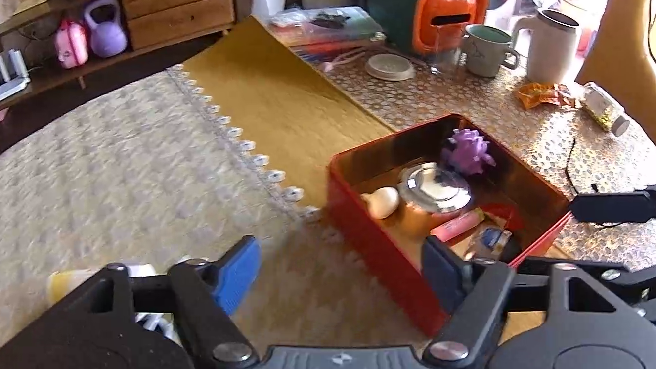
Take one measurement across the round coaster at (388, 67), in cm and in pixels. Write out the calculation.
Physical span ~ 8.6 cm
Edges: (365, 67), (414, 67)
Span in the image = 414 - 365 = 49 px
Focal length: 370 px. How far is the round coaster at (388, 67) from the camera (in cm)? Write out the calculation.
Depth = focal length * physical span / span in the image = 370 * 8.6 / 49 = 64.9 cm
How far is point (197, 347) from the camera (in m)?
0.059
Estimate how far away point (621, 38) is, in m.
0.793
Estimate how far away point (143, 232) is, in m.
0.348
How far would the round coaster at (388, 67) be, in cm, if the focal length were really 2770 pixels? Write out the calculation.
Depth = focal length * physical span / span in the image = 2770 * 8.6 / 49 = 486.2 cm
